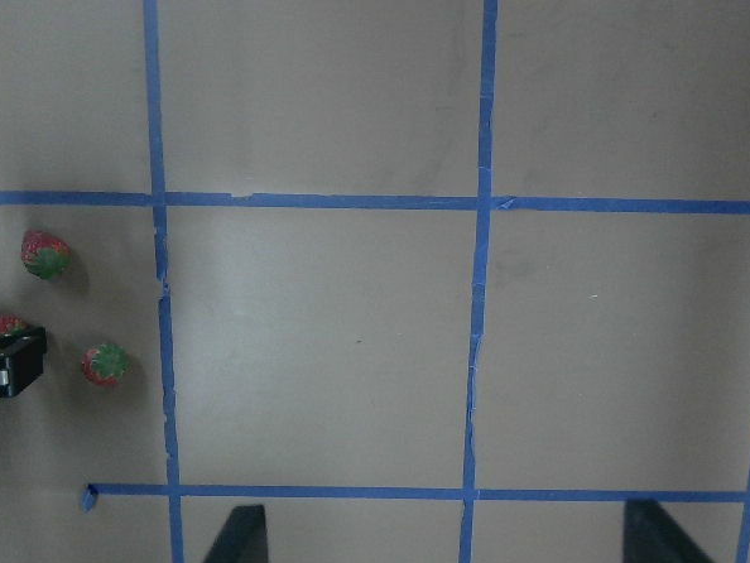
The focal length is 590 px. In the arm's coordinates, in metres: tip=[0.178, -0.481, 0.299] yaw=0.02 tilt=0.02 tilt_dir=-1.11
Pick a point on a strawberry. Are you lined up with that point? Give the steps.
Strawberry: at (46, 255)
Spot straight below the gripper: (412, 330)
Error right in the image ≈ -0.263 m
Error up in the image ≈ 0.067 m
Image right, in the arm's axes = (cos(yaw), sin(yaw)) = (cos(0.02), sin(0.02)) = (1.000, 0.020)
Image up, in the arm's axes = (-sin(yaw), cos(yaw)) = (-0.020, 1.000)
Move = error right × image right + error up × image up = -0.263 × (1.000, 0.020) + 0.067 × (-0.020, 1.000) = (-0.264, 0.062) m
Goal = tip + move = (0.178, -0.481) + (-0.264, 0.062) = (-0.086, -0.419) m
Length of the move = √((-0.264)² + 0.062²) = 0.271 m
Lined up (within 0.02 m)? 0.271 ≥ 0.02, so no
